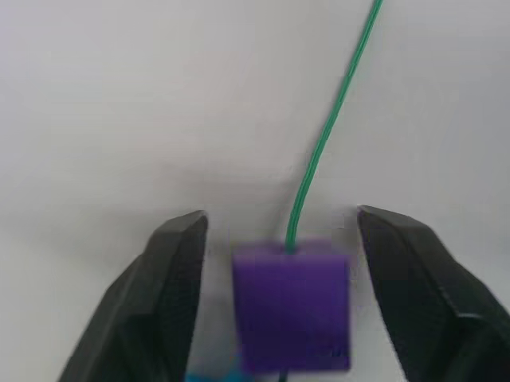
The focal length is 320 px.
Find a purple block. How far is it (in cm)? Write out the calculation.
Location: (291, 298)
Endpoints: (235, 309), (347, 304)
Size in the image = √((347 - 235)² + (309 - 304)²) = 112 px
Actual size ≈ 2.8 cm
Depth = focal length × actual size / size in the image = 320 × 2.8 / 112 = 8.0 cm
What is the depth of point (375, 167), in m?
0.105
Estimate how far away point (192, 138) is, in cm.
11.0
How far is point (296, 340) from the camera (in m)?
0.077
